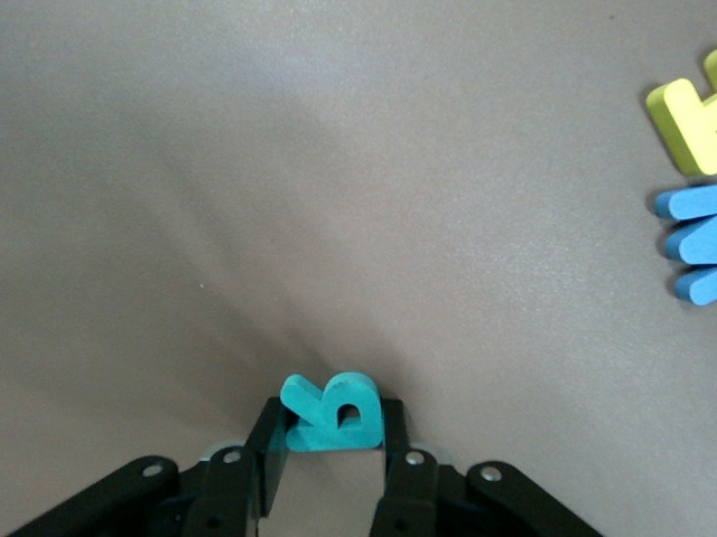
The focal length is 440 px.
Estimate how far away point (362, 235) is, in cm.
14.5
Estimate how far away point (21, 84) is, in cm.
13.9
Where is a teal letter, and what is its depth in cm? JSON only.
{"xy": [334, 412], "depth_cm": 14.6}
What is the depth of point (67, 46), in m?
0.14
